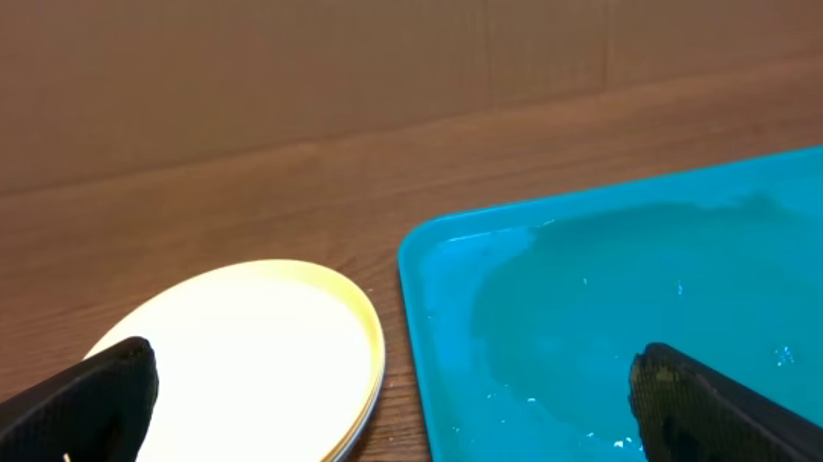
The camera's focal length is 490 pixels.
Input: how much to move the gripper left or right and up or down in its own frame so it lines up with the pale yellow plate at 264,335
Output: left: 89 millimetres, down: 160 millimetres
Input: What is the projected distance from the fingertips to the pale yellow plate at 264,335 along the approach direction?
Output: 182 millimetres
